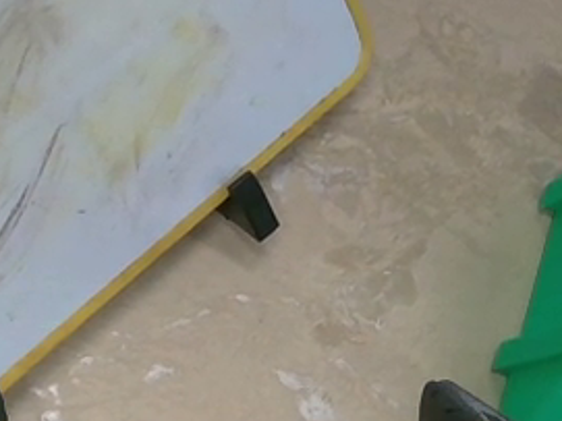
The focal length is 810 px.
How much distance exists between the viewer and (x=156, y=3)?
324 millimetres

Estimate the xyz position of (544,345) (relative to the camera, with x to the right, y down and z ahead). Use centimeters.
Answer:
(11.4, 5.9, 34.9)

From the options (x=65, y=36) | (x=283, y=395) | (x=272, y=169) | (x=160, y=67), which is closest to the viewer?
(x=65, y=36)

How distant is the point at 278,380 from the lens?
361 mm

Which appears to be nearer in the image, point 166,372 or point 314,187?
point 166,372

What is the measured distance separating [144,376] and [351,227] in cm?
12.3

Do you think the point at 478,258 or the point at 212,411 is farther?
the point at 478,258

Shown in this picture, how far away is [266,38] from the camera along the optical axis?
358 millimetres

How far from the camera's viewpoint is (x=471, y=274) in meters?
0.401

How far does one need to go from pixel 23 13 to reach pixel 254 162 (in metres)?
0.119

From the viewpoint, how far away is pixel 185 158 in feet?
1.124

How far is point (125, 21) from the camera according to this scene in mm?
317

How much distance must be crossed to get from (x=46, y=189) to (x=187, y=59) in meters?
0.080

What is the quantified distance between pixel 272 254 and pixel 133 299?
6.9 cm

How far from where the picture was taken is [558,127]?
1.453 feet

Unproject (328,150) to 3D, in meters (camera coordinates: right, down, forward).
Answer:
(0.023, -0.029, 0.405)

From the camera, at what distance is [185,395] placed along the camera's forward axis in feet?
1.145

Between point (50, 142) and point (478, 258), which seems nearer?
point (50, 142)

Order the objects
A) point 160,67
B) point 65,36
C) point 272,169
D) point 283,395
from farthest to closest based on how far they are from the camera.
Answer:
point 272,169, point 283,395, point 160,67, point 65,36

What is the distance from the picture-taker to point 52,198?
30.9 cm

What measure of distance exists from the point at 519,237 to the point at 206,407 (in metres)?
0.183

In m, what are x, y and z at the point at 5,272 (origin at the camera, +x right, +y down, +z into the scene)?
(-0.105, 0.024, 0.302)
